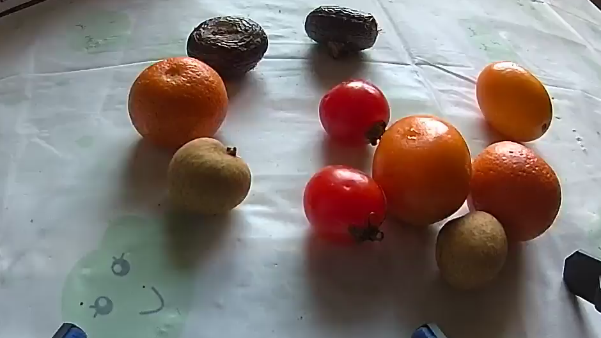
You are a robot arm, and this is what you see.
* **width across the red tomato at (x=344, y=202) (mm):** 26
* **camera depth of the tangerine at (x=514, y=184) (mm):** 111
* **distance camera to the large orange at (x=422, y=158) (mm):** 115
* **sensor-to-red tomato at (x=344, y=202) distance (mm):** 117
